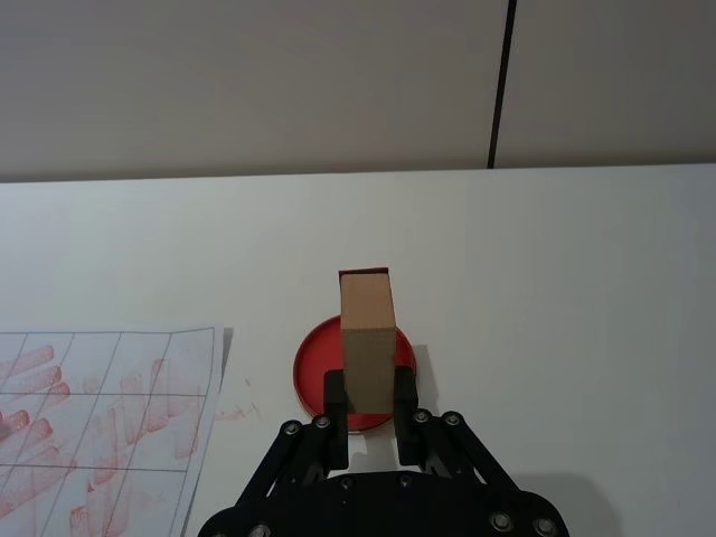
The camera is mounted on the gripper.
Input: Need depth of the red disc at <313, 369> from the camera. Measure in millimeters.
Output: It's about 239 millimeters away.
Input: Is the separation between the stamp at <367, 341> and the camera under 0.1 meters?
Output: No.
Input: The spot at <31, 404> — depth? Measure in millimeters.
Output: 272 millimeters from the camera.
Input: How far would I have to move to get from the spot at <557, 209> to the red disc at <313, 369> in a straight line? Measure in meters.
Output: Straight line: 0.200 meters.
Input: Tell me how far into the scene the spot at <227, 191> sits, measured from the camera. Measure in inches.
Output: Around 13.9 inches.
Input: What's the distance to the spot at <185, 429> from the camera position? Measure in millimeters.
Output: It's 253 millimeters away.
